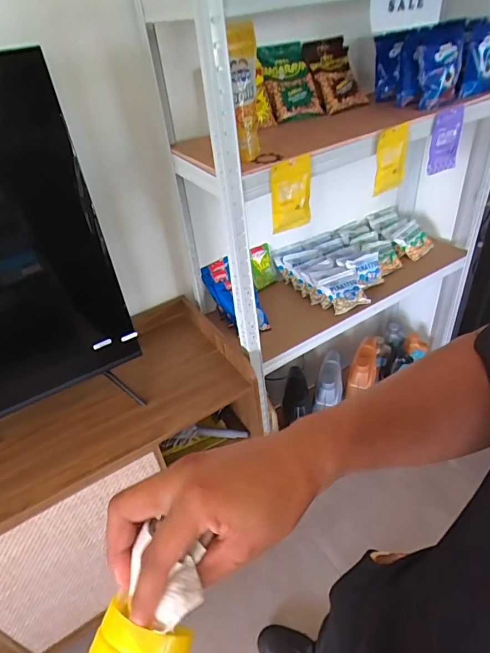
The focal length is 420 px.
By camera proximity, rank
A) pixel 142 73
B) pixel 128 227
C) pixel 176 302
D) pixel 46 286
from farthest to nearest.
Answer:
pixel 46 286 → pixel 176 302 → pixel 128 227 → pixel 142 73

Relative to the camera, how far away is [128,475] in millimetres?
958

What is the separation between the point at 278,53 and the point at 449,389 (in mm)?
1052

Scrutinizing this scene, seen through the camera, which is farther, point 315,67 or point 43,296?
point 43,296

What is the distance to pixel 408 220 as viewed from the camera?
1.50m

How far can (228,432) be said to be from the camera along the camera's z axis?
118.9 cm

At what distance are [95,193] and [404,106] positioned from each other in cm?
82.2

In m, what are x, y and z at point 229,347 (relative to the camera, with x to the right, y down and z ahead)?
(-0.042, 0.057, 1.108)

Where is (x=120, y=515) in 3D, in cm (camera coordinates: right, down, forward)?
(-8.2, 12.3, 27.3)

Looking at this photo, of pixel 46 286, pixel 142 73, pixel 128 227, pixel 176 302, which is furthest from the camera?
pixel 46 286

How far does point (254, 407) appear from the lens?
118.9 centimetres

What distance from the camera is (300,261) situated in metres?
1.37

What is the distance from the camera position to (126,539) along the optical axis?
0.900 ft

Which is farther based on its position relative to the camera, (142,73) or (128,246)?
(128,246)

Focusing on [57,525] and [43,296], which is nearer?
[57,525]

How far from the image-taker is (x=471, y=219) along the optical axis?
1.40m

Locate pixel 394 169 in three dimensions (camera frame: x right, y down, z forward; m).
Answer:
(0.355, -0.370, 0.989)

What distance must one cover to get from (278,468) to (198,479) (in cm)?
5.5

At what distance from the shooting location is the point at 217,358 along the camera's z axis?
110.2cm

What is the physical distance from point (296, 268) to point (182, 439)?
0.65 m

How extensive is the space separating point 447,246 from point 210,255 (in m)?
0.86

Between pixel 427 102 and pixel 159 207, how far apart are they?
70.1 cm

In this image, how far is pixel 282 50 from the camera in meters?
1.07
